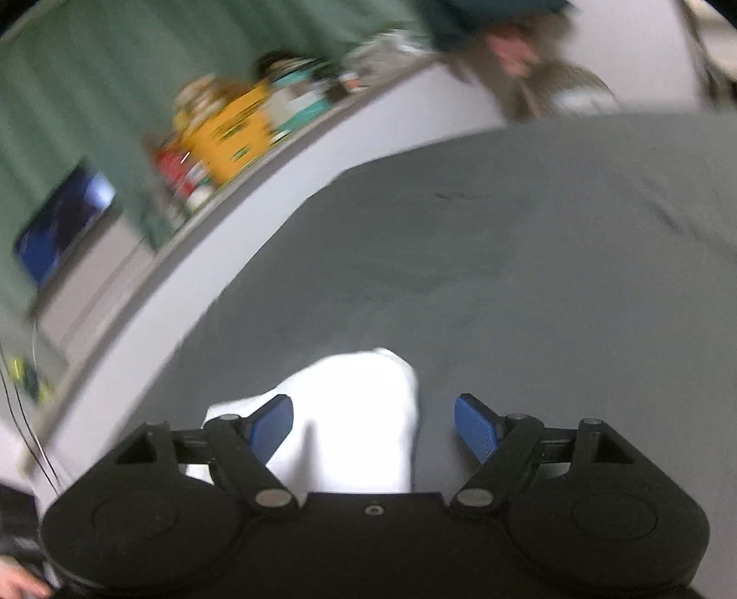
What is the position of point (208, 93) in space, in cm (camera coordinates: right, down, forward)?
(-55.1, -76.6, 86.7)

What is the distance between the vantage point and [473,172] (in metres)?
0.39

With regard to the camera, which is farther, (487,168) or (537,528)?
(487,168)

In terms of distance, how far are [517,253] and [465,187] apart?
0.551ft

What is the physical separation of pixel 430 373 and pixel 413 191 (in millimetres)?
311

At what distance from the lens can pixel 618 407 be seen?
127mm

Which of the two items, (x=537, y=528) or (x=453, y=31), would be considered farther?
(x=453, y=31)

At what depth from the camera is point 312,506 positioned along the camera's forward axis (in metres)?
0.06

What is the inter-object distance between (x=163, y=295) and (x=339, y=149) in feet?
1.88

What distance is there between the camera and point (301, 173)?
2.494 feet

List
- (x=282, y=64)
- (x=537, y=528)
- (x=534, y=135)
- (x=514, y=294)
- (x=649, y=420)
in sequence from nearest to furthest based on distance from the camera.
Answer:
(x=537, y=528), (x=649, y=420), (x=514, y=294), (x=534, y=135), (x=282, y=64)

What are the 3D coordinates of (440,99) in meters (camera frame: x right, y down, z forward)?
(0.256, -0.832, 1.074)

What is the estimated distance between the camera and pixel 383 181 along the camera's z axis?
54.9 cm

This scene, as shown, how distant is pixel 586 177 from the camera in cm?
25.2

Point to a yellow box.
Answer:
(230, 133)

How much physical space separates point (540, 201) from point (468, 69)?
4.466 ft

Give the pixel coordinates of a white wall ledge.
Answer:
[240,202]

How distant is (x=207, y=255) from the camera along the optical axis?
64.4cm

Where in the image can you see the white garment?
(359,414)

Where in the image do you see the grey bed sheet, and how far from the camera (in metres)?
(529, 277), 0.218 metres

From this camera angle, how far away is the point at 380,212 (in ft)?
1.51
